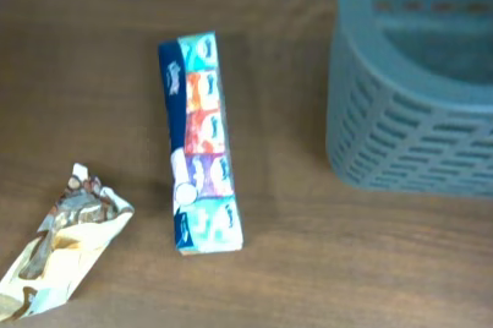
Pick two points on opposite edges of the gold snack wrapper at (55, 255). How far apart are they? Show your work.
Actual span ≈ 18.3 cm
Endpoints: (8, 321), (105, 188)
Span in pixels = √((105 − 8)² + (321 − 188)²) = 165 px
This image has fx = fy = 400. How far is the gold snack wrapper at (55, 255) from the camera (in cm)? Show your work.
Distance = focal length × actual span / span in pixels = 400 × 18.3 / 165 = 44.4 cm
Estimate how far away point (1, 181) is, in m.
0.532
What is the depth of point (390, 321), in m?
0.442
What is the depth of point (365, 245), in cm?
46.5
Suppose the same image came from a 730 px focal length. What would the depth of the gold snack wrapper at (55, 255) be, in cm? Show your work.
Distance = focal length × actual span / span in pixels = 730 × 18.3 / 165 = 81.0 cm
